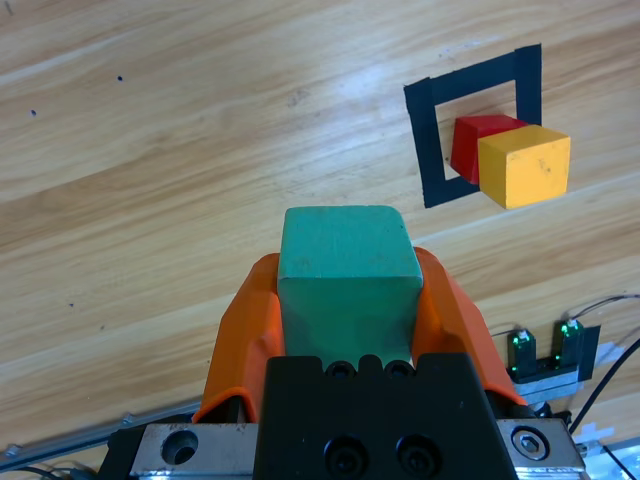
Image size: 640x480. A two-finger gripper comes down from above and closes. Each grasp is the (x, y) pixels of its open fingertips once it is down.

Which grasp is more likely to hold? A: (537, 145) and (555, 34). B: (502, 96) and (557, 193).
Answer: B

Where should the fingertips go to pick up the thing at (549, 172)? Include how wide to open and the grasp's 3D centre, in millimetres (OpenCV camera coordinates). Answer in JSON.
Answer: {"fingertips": [[492, 219], [528, 92]], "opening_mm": 90, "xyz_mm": [131, -57, 270]}

